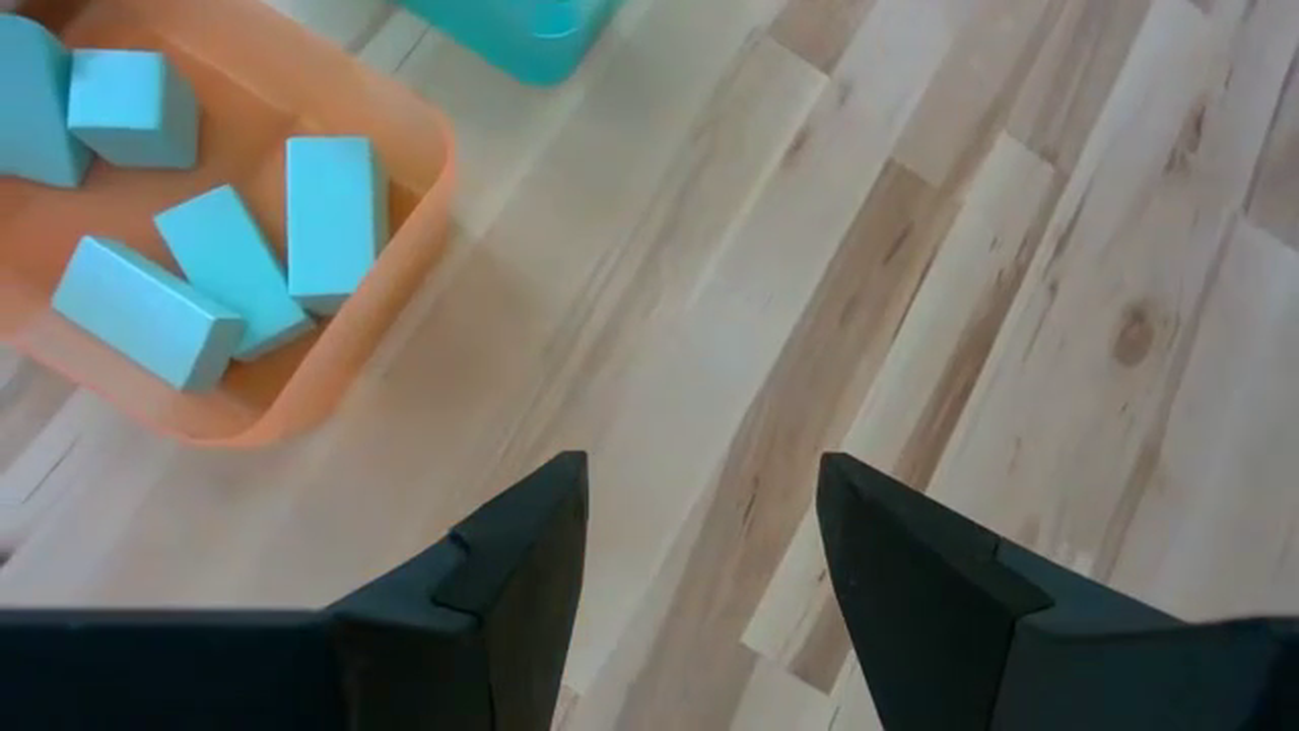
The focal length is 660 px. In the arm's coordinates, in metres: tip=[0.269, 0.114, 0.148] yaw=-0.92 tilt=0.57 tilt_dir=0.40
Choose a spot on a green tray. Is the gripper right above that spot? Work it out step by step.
Green tray: pixel (516, 31)
Spot straight below the gripper: (617, 497)
Error right in the picture ≈ -0.046 m
Error up in the picture ≈ 0.177 m
Picture right, in the arm's axes = (cos(yaw), sin(yaw)) = (cos(-0.92), sin(-0.92)) = (0.606, -0.796)
Picture up, in the arm's axes = (-sin(yaw), cos(yaw)) = (0.796, 0.606)
Move = error right * picture right + error up * picture up = -0.046 * (0.606, -0.796) + 0.177 * (0.796, 0.606) = (0.113, 0.144) m
New position = tip + move = (0.269, 0.114) + (0.113, 0.144) = (0.382, 0.258) m
Length of the move = sqrt(0.113^2 + 0.144^2) = 0.183 m
Lined up (within 0.02 m)? 0.183 >= 0.02, so no
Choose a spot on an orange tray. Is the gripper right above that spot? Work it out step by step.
Orange tray: pixel (348, 323)
Spot straight below the gripper: (617, 497)
Error right in the picture ≈ -0.092 m
Error up in the picture ≈ 0.052 m
Picture right, in the arm's axes = (cos(yaw), sin(yaw)) = (cos(-0.92), sin(-0.92)) = (0.606, -0.796)
Picture up, in the arm's axes = (-sin(yaw), cos(yaw)) = (0.796, 0.606)
Move = error right * picture right + error up * picture up = -0.092 * (0.606, -0.796) + 0.052 * (0.796, 0.606) = (-0.014, 0.105) m
New position = tip + move = (0.269, 0.114) + (-0.014, 0.105) = (0.255, 0.219) m
Length of the move = sqrt((-0.014)^2 + 0.105^2) = 0.106 m
Lined up (within 0.02 m)? 0.106 >= 0.02, so no
